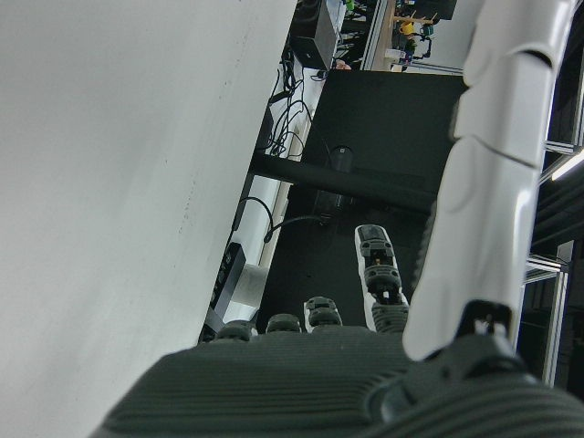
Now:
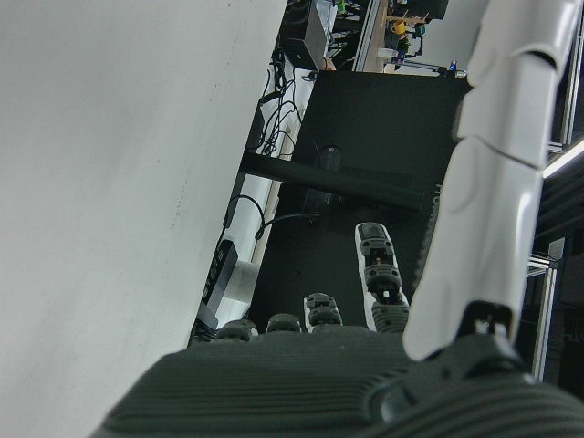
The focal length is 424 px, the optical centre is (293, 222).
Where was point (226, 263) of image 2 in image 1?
[234, 266]
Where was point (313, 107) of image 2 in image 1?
[323, 107]
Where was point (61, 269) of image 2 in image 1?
[63, 275]
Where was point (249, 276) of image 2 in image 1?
[257, 279]
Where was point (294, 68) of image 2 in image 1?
[303, 68]
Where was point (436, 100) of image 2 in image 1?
[450, 100]
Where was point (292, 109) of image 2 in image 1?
[301, 110]
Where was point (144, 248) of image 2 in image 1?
[151, 252]
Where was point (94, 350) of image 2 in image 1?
[98, 360]
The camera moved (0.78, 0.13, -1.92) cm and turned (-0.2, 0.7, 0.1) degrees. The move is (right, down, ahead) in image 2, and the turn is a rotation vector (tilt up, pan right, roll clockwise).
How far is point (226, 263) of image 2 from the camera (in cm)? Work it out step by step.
Match in image 1: (234, 266)
Lens distortion: small
Without the rotation = (234, 266) rotated by (0.2, -0.7, -0.1) degrees = (229, 265)
Disparity in x = 229 − 226 = 3 px, too small to triangulate
Estimated depth ≈ 79.0 cm
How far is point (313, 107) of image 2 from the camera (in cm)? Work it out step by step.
Match in image 1: (323, 107)
Lens distortion: small
Without the rotation = (323, 107) rotated by (0.2, -0.7, -0.1) degrees = (318, 105)
Disparity in x = 318 − 313 = 5 px, too small to triangulate
Estimated depth ≈ 80.0 cm
